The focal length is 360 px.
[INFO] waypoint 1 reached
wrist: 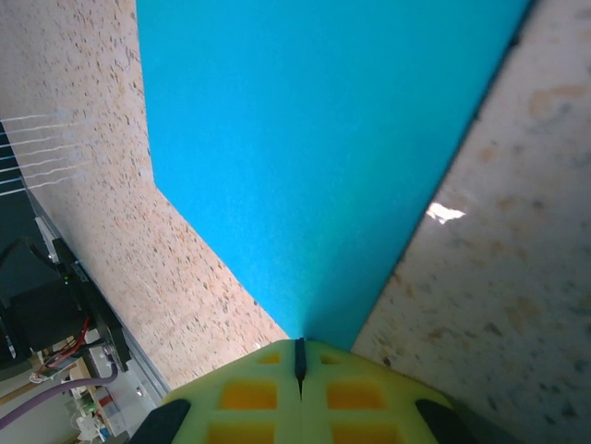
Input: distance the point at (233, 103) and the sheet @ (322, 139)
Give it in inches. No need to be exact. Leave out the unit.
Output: 1
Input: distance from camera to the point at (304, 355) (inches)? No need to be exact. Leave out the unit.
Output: 3
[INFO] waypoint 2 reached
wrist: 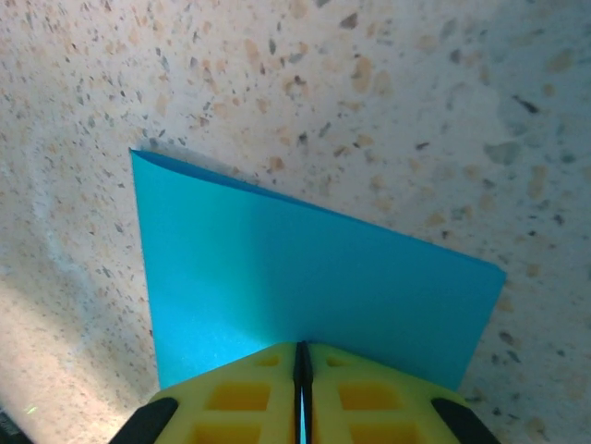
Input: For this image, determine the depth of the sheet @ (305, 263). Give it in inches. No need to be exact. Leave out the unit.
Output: 3
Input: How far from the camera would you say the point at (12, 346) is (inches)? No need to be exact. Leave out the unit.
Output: 10
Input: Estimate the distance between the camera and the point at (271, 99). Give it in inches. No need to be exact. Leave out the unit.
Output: 3
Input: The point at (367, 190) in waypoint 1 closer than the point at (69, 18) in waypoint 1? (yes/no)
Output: Yes.
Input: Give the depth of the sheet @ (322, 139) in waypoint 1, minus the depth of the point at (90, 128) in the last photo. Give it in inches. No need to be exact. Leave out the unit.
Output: -2
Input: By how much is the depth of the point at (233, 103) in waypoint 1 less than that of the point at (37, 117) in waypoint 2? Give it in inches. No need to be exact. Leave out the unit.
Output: 2
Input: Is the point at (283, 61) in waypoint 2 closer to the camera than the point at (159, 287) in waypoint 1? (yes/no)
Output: Yes.
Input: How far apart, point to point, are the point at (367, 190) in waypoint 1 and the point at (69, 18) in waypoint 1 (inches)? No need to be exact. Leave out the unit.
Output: 6
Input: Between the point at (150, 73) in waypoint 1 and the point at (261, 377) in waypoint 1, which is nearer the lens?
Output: point at (261, 377) in waypoint 1
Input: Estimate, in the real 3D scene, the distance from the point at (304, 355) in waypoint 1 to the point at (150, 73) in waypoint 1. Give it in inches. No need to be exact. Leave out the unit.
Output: 4
